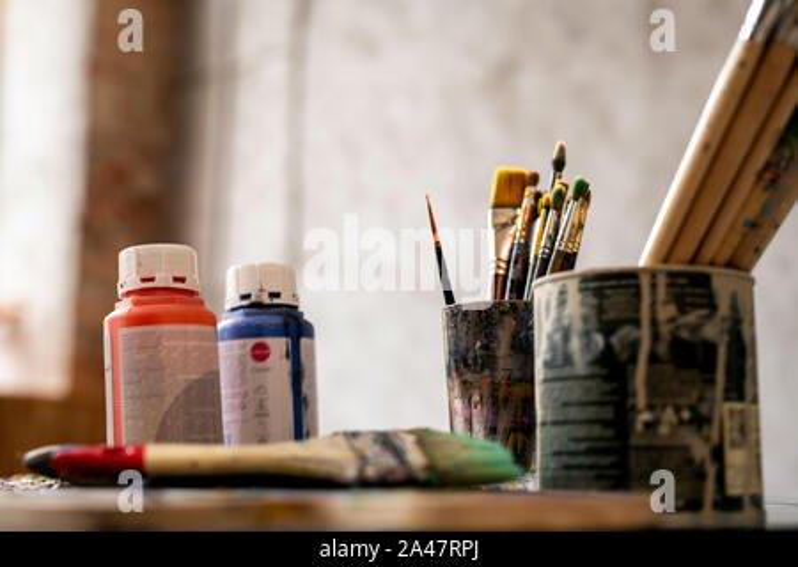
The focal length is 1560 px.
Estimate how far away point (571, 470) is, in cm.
78.1
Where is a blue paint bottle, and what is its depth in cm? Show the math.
Pixel: (266, 358)
Opposite edges: (259, 264), (272, 440)
Apparent size = √((272 - 259)² + (440 - 264)²) = 176 px
Actual size ≈ 10.7 cm
Distance = focal length · actual size / apparent size = 1560 · 10.7 / 176 = 94.8 cm
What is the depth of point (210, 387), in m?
0.940
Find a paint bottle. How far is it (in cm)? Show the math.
Pixel: (162, 351)
Opposite edges: (155, 245), (165, 442)
Apparent size = √((165 - 155)² + (442 - 245)²) = 197 px
Actual size ≈ 11.8 cm
Distance = focal length · actual size / apparent size = 1560 · 11.8 / 197 = 93.4 cm
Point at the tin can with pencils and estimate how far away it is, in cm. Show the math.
Pixel: (649, 385)
Opposite edges: (580, 271), (754, 520)
Apparent size = √((754 - 580)² + (520 - 271)²) = 304 px
Actual size ≈ 15.1 cm
Distance = focal length · actual size / apparent size = 1560 · 15.1 / 304 = 77.5 cm
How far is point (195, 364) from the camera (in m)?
0.934
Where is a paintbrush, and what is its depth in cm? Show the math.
Pixel: (289, 461)
Opposite edges: (27, 465), (513, 461)
Apparent size = √((513 - 27)² + (465 - 461)²) = 486 px
Actual size ≈ 23.6 cm
Distance = focal length · actual size / apparent size = 1560 · 23.6 / 486 = 75.8 cm
